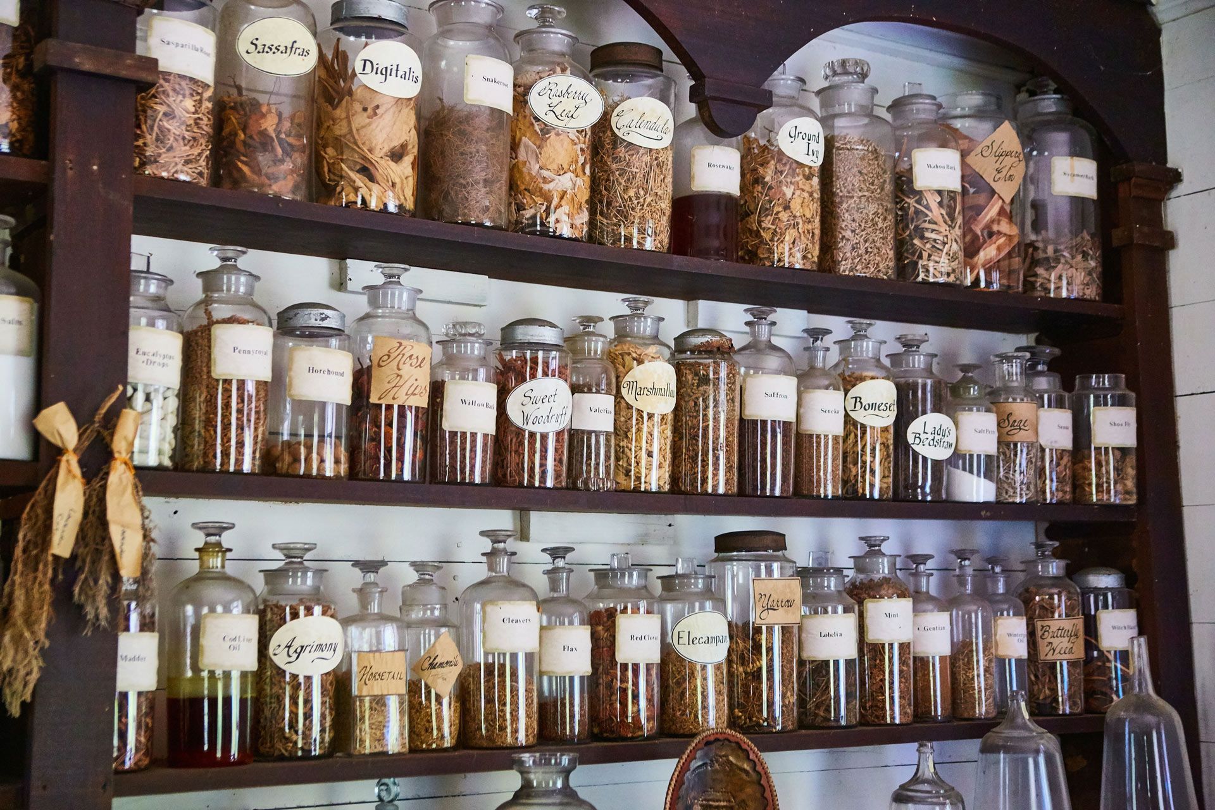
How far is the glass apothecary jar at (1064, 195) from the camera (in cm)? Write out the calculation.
Endpoints: (1056, 93), (1062, 298)
True size ≈ 34.2 cm
Size in the image = √((1062 − 1056)² + (298 − 93)²) = 205 px
Focal length ≈ 1230 px
Distance from the camera = focal length × true size ÷ size in the image = 1230 × 34.2 ÷ 205 = 205.2 cm
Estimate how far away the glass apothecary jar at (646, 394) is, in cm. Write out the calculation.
Endpoints: (639, 297), (647, 491)
True size ≈ 26.7 cm
Size in the image = √((647 − 639)² + (491 − 297)²) = 194 px
Distance from the camera = focal length × true size ÷ size in the image = 1230 × 26.7 ÷ 194 = 169.3 cm
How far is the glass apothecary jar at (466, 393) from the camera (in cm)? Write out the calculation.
Endpoints: (462, 321), (462, 484)
True size ≈ 20.7 cm
Size in the image = 484 − 321 = 163 px
Distance from the camera = focal length × true size ÷ size in the image = 1230 × 20.7 ÷ 163 = 156.2 cm
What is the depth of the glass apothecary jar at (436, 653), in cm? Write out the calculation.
Endpoints: (424, 561), (439, 749)
True size ≈ 23.5 cm
Size in the image = √((439 − 424)² + (749 − 561)²) = 189 px
Distance from the camera = focal length × true size ÷ size in the image = 1230 × 23.5 ÷ 189 = 152.9 cm
